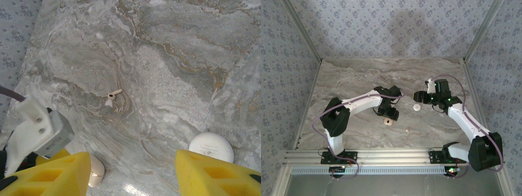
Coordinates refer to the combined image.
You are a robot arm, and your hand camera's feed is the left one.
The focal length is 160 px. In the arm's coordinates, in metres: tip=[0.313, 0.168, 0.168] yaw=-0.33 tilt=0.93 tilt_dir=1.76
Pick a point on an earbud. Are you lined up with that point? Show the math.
Earbud: pixel (112, 96)
Going straight down, the gripper lands at: (196, 153)
Error right in the picture ≈ -0.135 m
Error up in the picture ≈ 0.106 m
Picture right, in the arm's axes = (cos(yaw), sin(yaw)) = (cos(-0.33), sin(-0.33)) = (0.946, -0.324)
Picture up, in the arm's axes = (-sin(yaw), cos(yaw)) = (0.324, 0.946)
Move = error right · picture right + error up · picture up = -0.135 · (0.946, -0.324) + 0.106 · (0.324, 0.946) = (-0.093, 0.144) m
Target = tip + move = (0.313, 0.168) + (-0.093, 0.144) = (0.220, 0.312) m
Length of the move = √((-0.093)² + 0.144²) = 0.171 m
Lined up (within 0.02 m)? 0.171 ≥ 0.02, so no
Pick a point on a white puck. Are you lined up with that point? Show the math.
White puck: pixel (211, 147)
Going straight down, the gripper lands at: (196, 153)
Error right in the picture ≈ 0.024 m
Error up in the picture ≈ 0.008 m
Picture right, in the arm's axes = (cos(yaw), sin(yaw)) = (cos(-0.33), sin(-0.33)) = (0.946, -0.324)
Picture up, in the arm's axes = (-sin(yaw), cos(yaw)) = (0.324, 0.946)
Move = error right · picture right + error up · picture up = 0.024 · (0.946, -0.324) + 0.008 · (0.324, 0.946) = (0.025, 0.000) m
Target = tip + move = (0.313, 0.168) + (0.025, 0.000) = (0.338, 0.168) m
Length of the move = √(0.025² + 0.000²) = 0.025 m
Lined up (within 0.02 m)? 0.025 ≥ 0.02, so no
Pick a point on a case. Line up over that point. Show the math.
Case: pixel (96, 169)
Going straight down, the gripper lands at: (196, 153)
Error right in the picture ≈ -0.168 m
Error up in the picture ≈ -0.023 m
Picture right, in the arm's axes = (cos(yaw), sin(yaw)) = (cos(-0.33), sin(-0.33)) = (0.946, -0.324)
Picture up, in the arm's axes = (-sin(yaw), cos(yaw)) = (0.324, 0.946)
Move = error right · picture right + error up · picture up = -0.168 · (0.946, -0.324) + (-0.023) · (0.324, 0.946) = (-0.166, 0.033) m
Target = tip + move = (0.313, 0.168) + (-0.166, 0.033) = (0.147, 0.201) m
Length of the move = √((-0.166)² + 0.033²) = 0.169 m
Already lined up (within 0.02 m)? 0.169 ≥ 0.02, so no
